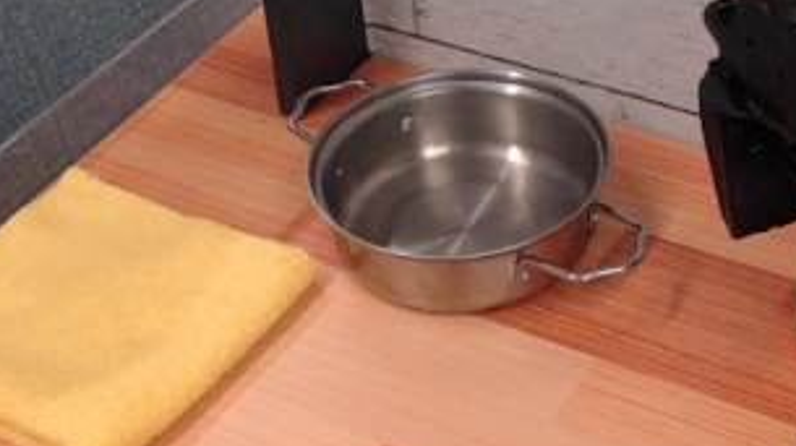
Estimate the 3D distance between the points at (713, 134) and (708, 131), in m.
0.004
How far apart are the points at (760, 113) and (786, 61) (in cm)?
2.5
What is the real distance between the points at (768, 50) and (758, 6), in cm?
1.2
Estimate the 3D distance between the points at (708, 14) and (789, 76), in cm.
6.1
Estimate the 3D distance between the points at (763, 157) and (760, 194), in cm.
1.3
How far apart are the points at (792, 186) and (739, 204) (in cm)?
1.8
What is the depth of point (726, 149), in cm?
45.3
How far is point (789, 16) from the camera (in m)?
0.380
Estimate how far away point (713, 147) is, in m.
0.457
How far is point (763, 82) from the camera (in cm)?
41.0
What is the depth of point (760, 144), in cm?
46.4
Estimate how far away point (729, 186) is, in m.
0.463
